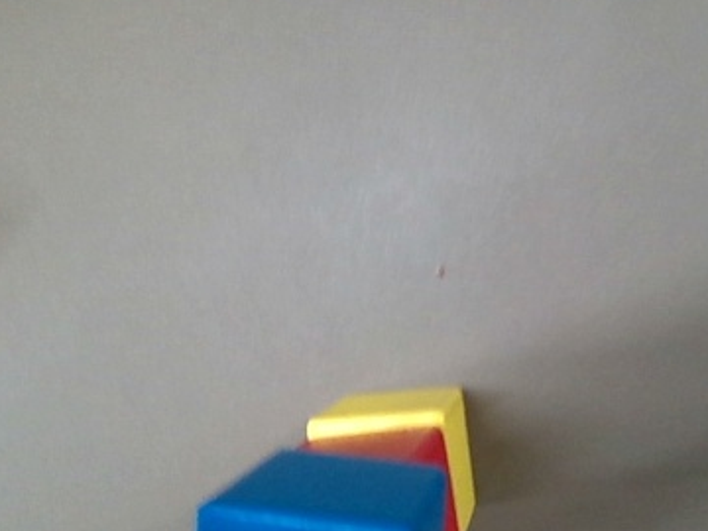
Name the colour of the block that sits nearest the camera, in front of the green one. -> Blue, but no block is green.
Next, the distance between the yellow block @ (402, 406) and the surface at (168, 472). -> about 124mm
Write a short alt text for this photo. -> Blue, red and yellow blocks stacked together at the bottom edge of a plain grey surface.
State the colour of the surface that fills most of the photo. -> The surface is a plain grey.
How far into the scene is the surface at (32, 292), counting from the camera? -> about 350mm
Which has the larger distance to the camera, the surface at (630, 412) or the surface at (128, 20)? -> the surface at (128, 20)
